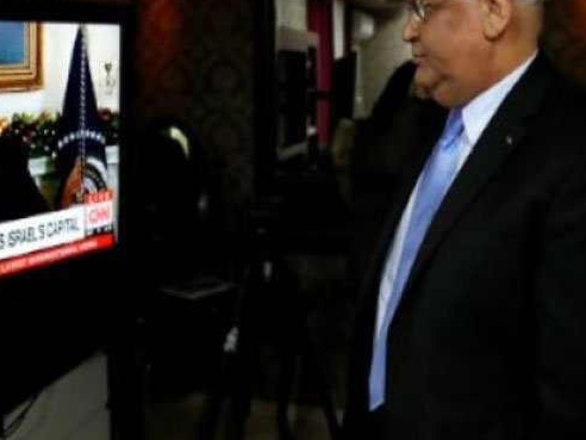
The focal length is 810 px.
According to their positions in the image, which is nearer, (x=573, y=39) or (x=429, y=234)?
(x=429, y=234)

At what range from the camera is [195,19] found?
11.2 ft

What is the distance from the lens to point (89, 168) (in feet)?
7.40

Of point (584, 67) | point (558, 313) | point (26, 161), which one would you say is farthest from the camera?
point (584, 67)

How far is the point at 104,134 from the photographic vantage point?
2.30 metres

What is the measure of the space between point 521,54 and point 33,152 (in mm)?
1300

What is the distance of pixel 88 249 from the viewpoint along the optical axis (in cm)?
229

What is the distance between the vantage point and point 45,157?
2101 mm

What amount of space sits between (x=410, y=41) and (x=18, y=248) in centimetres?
118

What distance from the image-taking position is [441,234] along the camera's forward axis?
122cm

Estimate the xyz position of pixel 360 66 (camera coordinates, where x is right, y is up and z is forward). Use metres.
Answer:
(0.27, 0.61, 3.19)

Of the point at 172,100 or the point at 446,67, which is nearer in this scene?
the point at 446,67

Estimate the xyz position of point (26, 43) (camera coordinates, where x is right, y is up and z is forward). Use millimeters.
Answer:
(-669, 443, 1994)

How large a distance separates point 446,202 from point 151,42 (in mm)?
2510

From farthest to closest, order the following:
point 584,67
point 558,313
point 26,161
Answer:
point 584,67
point 26,161
point 558,313

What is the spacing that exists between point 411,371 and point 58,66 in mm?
1335

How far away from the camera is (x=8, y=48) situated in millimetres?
1942

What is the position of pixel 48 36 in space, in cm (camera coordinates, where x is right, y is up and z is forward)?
(-64, 48, 206)

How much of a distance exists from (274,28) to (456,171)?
210 cm

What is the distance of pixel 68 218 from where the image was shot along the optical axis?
2.20 m

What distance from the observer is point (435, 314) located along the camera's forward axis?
121 centimetres

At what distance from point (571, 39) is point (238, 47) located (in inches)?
51.8

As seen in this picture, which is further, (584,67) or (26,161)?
(584,67)
